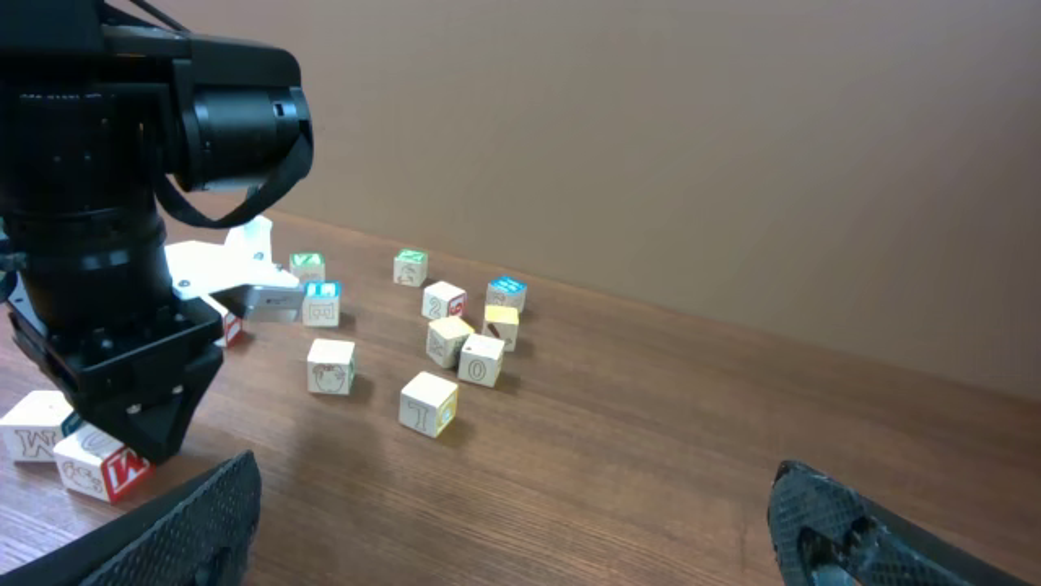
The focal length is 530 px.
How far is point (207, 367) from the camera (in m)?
0.279
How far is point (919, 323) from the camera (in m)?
0.547
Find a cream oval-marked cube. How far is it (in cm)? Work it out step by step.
Location: (482, 349)
Edges: (475, 383), (487, 337)
Size in the image = sqrt((487 - 475)**2 + (383 - 337)**2) = 48 px
Real size ~ 3.8 cm
Distance from the camera = focal length * real size / size in the image = 530 * 3.8 / 48 = 42.0 cm
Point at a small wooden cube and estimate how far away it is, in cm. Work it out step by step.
Location: (428, 393)
Edges: (418, 430), (438, 376)
Size in the image = sqrt((438 - 418)**2 + (430 - 376)**2) = 58 px
Real size ~ 3.9 cm
Distance from the camera = focal length * real size / size in the image = 530 * 3.9 / 58 = 35.6 cm
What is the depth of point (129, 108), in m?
0.215
